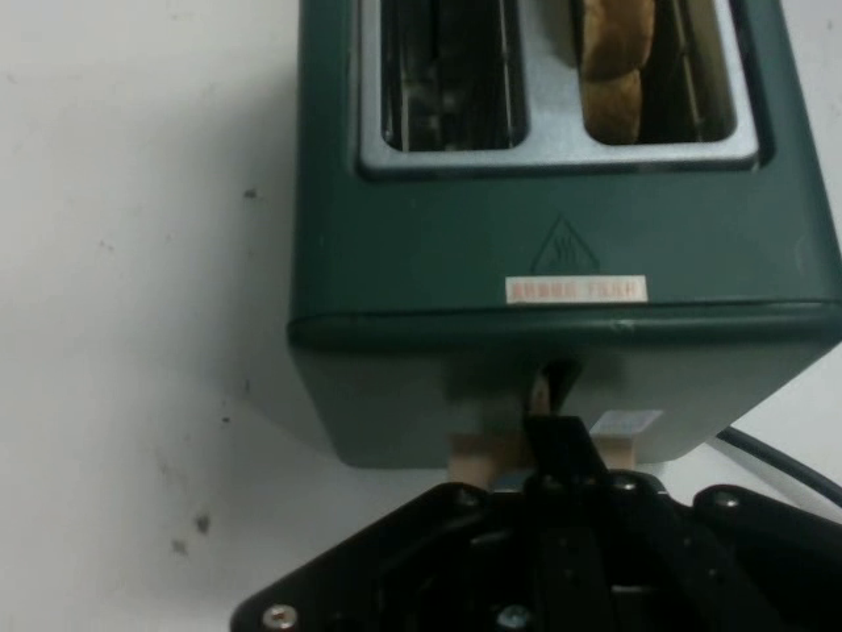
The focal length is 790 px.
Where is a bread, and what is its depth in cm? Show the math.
Location: (619, 26)
Endpoints: (582, 40), (651, 40)
Size in pixels = 651 - 582 = 69 px
Real size ≈ 1.5 cm
Distance = focal length · real size / size in pixels = 790 · 1.5 / 69 = 17.2 cm
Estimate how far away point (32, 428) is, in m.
0.33
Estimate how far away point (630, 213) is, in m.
0.18
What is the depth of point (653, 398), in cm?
21.4
